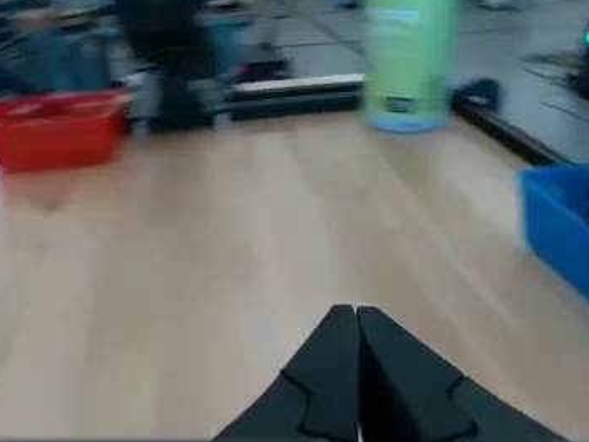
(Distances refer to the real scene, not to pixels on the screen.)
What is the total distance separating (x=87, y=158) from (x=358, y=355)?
1.960 feet

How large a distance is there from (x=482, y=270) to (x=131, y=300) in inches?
10.26

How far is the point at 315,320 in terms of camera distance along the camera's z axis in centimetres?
36.2

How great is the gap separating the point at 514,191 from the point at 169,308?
34.4 cm

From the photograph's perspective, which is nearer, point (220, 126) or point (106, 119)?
point (106, 119)

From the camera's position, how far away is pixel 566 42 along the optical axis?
4.575 m

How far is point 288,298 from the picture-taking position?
38.4 cm

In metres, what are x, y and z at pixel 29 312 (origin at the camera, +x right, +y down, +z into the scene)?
(-0.187, 0.065, 0.384)

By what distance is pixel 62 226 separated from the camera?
495mm

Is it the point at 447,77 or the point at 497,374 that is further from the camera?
the point at 447,77

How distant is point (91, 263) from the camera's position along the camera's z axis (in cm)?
43.8

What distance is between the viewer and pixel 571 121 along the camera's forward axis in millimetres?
3114

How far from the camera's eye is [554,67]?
4138 millimetres

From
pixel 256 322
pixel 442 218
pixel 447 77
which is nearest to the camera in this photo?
pixel 256 322

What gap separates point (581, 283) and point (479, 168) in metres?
0.227

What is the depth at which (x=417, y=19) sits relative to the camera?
60.8cm

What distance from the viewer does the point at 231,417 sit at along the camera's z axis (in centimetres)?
29.1

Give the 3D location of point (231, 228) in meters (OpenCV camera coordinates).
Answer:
(-0.054, 0.007, 0.478)

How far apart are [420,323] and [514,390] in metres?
0.074

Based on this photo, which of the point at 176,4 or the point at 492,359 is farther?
the point at 176,4

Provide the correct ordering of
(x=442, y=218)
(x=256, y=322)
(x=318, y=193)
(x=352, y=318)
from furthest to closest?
1. (x=318, y=193)
2. (x=442, y=218)
3. (x=256, y=322)
4. (x=352, y=318)

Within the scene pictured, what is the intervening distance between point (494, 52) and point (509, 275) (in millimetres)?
4662

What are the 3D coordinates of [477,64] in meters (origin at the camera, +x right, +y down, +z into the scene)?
(1.456, -1.237, 4.302)
